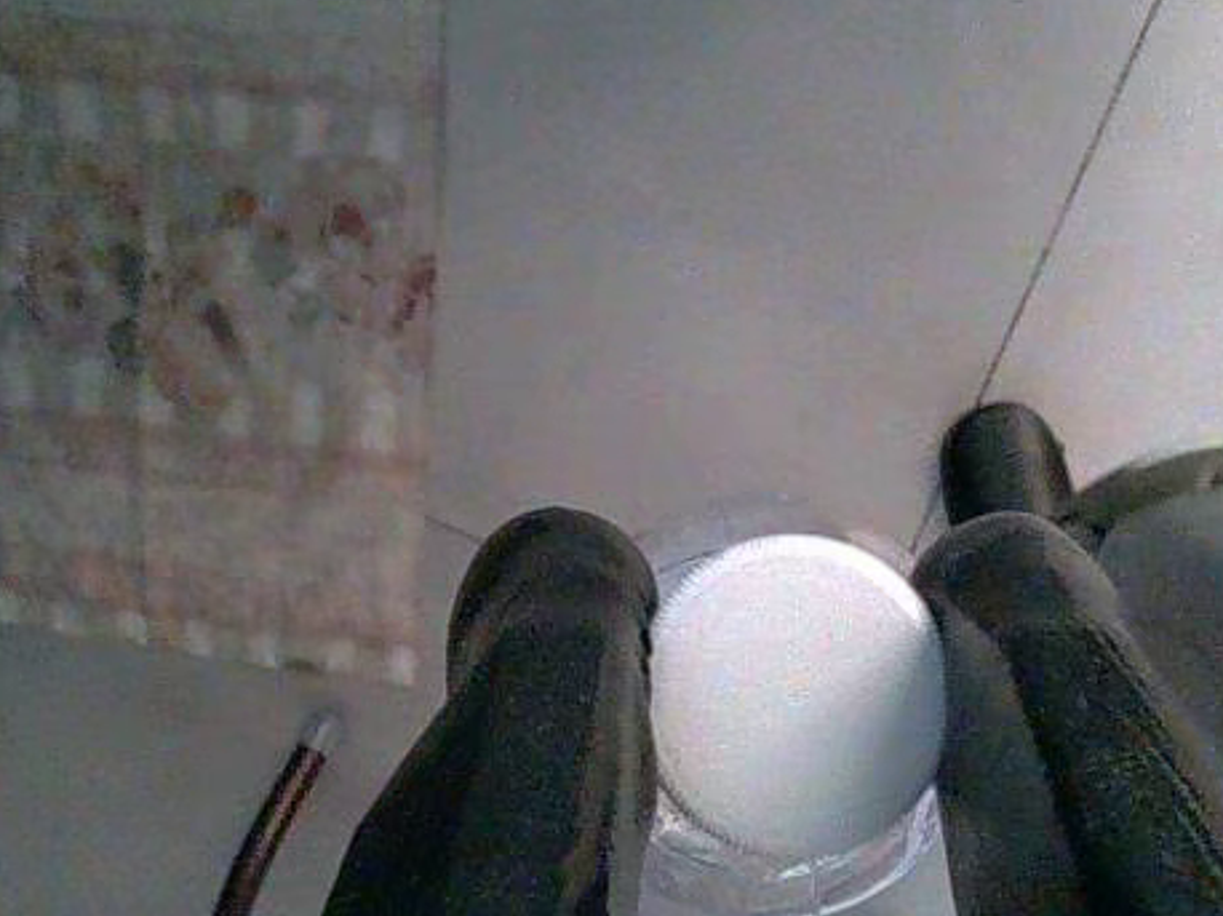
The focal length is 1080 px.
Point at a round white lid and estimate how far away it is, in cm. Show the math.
Pixel: (789, 698)
Opposite edges: (798, 535), (798, 855)
Span in pixels = 855 − 535 = 320 px
Actual span ≈ 2.7 cm
Distance from the camera = focal length × actual span ÷ span in pixels = 1080 × 2.7 ÷ 320 = 9.1 cm
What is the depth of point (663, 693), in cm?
9.2
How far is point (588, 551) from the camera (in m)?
0.10
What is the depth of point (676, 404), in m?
0.62
